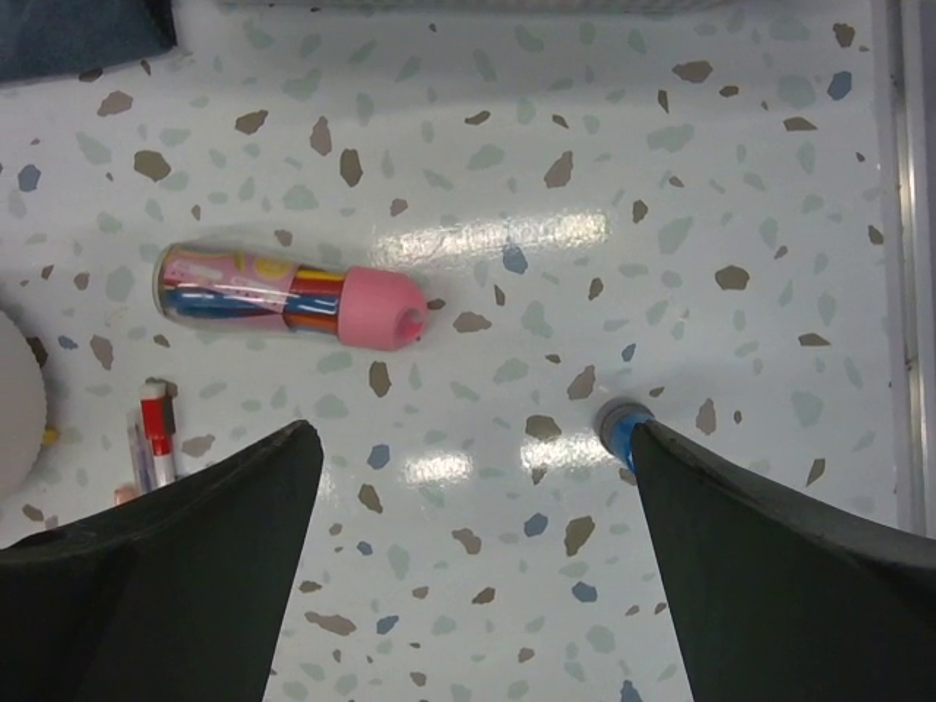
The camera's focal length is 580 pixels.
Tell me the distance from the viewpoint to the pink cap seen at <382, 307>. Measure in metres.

Approx. 0.285 m

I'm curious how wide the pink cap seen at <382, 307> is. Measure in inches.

Approx. 1.8 in

